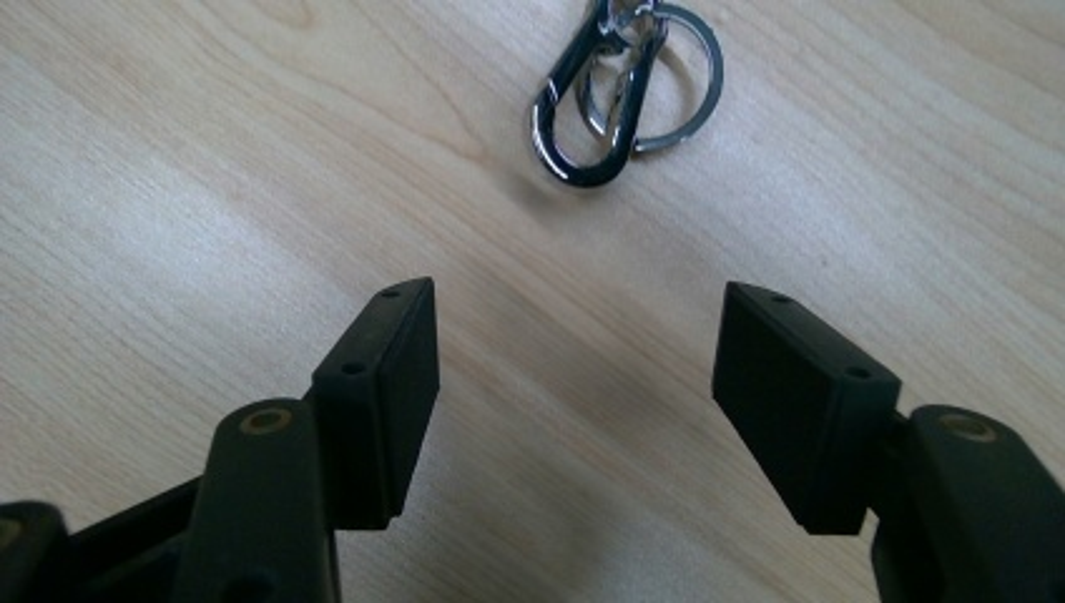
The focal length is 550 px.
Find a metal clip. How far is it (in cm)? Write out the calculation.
Pixel: (596, 43)
Edges: (560, 56), (689, 134)
Span in pixels = √((689 - 560)² + (134 - 56)²) = 151 px
True span ≈ 3.3 cm
Depth = focal length × true span / span in pixels = 550 × 3.3 / 151 = 12.0 cm
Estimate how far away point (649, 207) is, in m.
0.124
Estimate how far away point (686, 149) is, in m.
0.123
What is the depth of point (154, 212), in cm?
12.0
